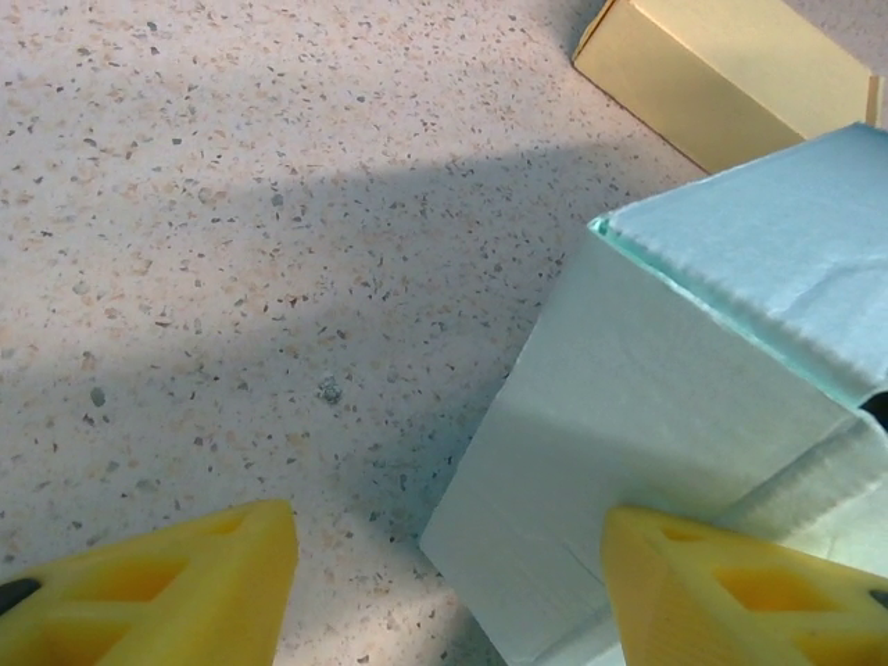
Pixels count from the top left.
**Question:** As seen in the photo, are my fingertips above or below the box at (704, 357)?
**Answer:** below

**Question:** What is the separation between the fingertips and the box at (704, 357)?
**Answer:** ~5.1 cm

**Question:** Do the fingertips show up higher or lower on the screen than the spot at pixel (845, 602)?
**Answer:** higher

